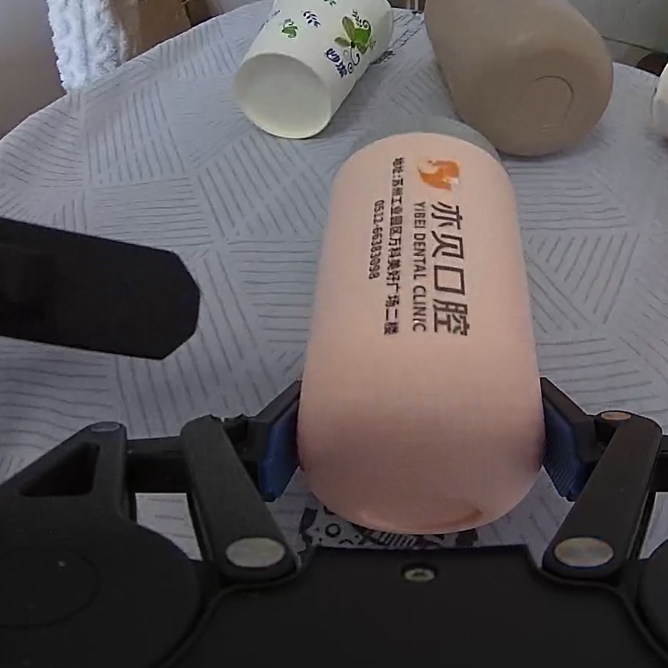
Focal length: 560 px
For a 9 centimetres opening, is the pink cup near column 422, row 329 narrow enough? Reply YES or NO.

YES

